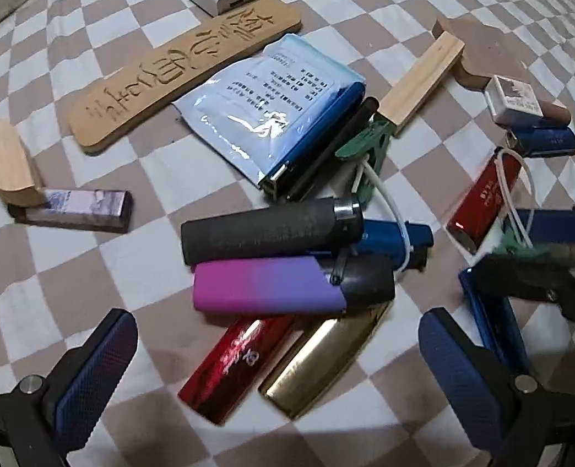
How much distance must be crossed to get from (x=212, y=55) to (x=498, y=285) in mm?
197

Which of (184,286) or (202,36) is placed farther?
(202,36)

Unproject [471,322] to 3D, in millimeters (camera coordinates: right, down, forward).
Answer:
(94, 46, 151)

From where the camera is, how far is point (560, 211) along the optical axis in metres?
0.139

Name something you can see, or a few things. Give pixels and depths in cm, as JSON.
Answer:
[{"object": "black cylinder", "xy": [267, 232], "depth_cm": 14.1}, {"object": "printed pouch", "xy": [267, 97], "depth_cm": 17.1}, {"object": "carved wooden plaque", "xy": [179, 75], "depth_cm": 17.9}, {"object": "purple lighter", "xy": [267, 284], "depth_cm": 13.3}]

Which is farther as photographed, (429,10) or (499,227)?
(429,10)

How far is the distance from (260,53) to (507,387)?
21.2 centimetres

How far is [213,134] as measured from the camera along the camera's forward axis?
16.7cm

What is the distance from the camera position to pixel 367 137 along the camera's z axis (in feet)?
0.538

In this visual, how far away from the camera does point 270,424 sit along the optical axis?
13.2 centimetres

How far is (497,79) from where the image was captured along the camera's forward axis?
0.618 ft

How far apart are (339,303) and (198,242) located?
0.214 ft

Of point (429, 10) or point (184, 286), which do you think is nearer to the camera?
point (184, 286)

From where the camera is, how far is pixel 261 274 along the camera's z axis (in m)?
0.135

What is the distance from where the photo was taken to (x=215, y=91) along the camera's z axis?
0.563 ft

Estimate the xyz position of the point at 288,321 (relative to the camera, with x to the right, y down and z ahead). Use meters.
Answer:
(0.000, 0.038, 0.142)

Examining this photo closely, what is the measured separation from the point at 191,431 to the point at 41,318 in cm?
9.3

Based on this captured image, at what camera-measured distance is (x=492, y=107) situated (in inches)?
7.82
